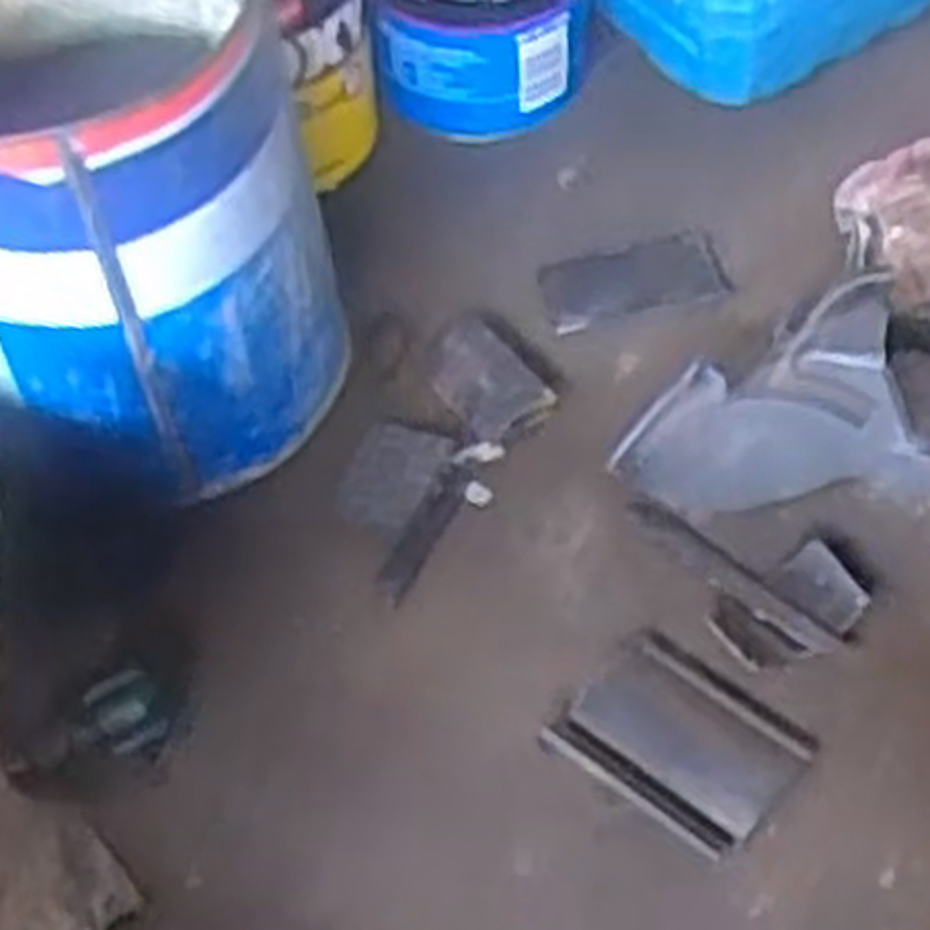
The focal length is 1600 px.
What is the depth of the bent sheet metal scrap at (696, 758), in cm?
58.0
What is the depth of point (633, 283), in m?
0.70
